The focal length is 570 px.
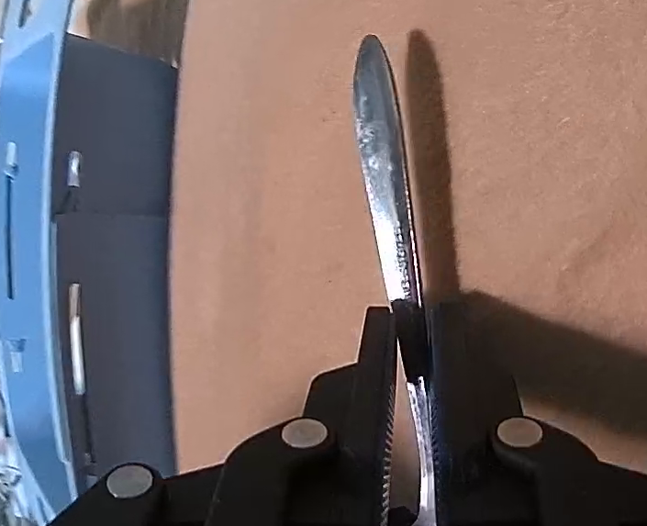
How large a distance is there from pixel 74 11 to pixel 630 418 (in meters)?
0.473

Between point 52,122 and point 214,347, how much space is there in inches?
4.26

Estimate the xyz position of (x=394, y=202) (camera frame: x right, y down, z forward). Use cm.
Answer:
(1.6, -1.3, 12.5)

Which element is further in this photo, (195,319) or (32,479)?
(32,479)

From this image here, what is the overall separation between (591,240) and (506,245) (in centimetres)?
2.0

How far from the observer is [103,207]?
0.751 feet

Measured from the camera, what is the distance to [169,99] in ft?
0.804

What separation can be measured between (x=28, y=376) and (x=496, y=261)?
0.366 m

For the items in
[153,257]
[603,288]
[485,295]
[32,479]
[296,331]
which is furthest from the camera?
[32,479]

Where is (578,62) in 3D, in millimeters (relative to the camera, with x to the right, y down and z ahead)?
(52, -40, 102)

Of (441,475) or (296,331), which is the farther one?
(296,331)

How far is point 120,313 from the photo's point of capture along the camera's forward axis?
24.4 centimetres

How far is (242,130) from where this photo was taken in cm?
19.5

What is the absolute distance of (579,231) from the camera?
0.106 metres

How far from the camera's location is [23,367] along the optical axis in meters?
0.367

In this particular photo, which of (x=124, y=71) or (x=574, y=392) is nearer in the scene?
(x=574, y=392)

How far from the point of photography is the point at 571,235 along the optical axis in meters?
0.107

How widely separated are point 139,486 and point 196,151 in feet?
0.540

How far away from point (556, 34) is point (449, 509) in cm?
9.4

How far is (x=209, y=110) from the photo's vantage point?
0.212m

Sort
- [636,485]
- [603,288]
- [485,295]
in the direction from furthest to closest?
[485,295]
[603,288]
[636,485]

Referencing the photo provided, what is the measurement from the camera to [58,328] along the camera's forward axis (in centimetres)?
21.9

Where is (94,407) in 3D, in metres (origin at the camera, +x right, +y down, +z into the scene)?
(-0.105, 0.068, 0.239)
